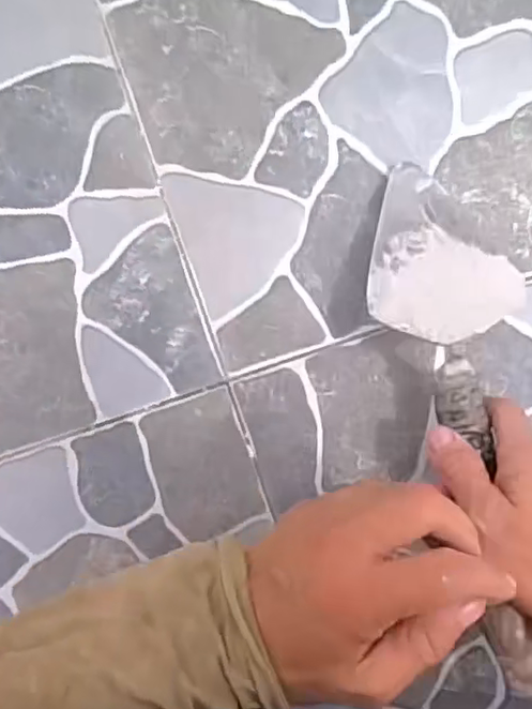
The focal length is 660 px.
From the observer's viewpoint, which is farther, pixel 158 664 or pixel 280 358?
pixel 280 358

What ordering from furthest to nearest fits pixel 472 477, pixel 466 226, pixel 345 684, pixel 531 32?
pixel 531 32, pixel 466 226, pixel 472 477, pixel 345 684

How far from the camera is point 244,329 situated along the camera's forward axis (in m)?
0.453

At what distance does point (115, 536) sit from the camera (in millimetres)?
459

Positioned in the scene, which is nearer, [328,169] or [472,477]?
[472,477]

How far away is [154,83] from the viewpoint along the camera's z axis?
441 mm

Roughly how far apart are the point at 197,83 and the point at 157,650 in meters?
0.345

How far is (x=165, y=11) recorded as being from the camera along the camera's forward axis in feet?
1.436

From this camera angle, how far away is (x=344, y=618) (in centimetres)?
27.1

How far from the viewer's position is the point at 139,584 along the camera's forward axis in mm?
333

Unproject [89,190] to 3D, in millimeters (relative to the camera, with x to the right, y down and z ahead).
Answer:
(-118, -109, 444)

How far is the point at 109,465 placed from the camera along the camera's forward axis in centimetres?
45.7

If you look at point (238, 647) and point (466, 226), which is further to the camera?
point (466, 226)

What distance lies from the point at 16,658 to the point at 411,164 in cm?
36.1

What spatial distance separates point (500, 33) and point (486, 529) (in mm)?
320

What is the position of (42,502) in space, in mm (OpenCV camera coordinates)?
(-157, 104, 456)

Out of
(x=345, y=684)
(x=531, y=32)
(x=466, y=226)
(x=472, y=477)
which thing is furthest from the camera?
(x=531, y=32)

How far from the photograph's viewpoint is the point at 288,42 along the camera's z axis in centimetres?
43.9

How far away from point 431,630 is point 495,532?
75mm

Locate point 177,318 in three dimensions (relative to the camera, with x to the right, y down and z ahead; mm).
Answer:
(-61, -24, 450)

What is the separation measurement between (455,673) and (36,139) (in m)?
0.475

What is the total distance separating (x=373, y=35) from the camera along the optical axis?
44.1 cm

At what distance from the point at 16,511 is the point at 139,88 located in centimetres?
29.9
